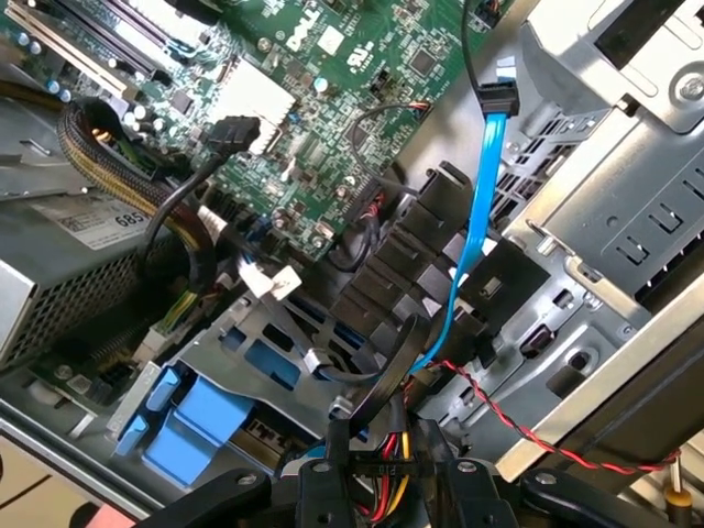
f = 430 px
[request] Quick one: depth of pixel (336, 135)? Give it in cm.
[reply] 28.0 cm
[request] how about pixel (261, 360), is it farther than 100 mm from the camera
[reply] yes
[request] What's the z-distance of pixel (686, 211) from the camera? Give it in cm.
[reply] 19.1 cm
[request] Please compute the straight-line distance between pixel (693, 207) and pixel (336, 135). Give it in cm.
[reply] 19.5 cm
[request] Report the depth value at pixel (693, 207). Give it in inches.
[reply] 7.5 in
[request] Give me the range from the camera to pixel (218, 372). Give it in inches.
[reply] 7.4 in
